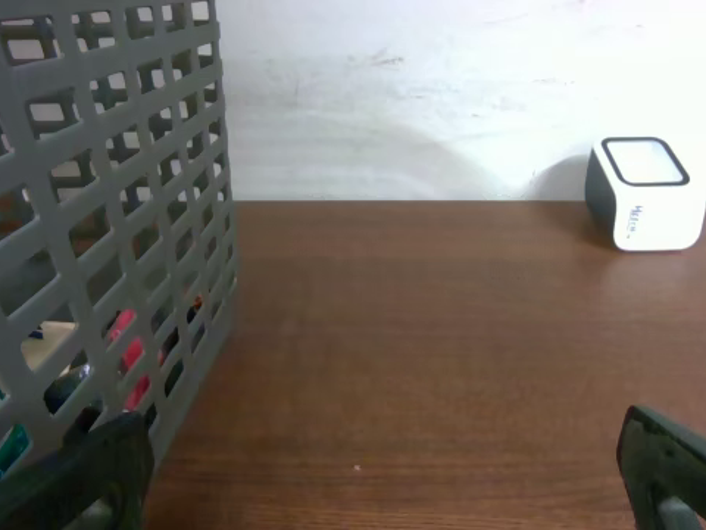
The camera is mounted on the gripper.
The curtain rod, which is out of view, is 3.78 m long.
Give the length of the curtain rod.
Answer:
The curtain rod is 3.78 m long.
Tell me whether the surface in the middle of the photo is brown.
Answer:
Yes, it is.
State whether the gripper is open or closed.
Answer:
It is open.
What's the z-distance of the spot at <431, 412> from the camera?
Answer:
31.5 cm
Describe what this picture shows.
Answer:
A grey plastic lattice basket holding assorted items stands at the left of a brown wooden surface, with a small white and dark device near a whitish wall at the right and dark gripper fingers at the bottom edges.
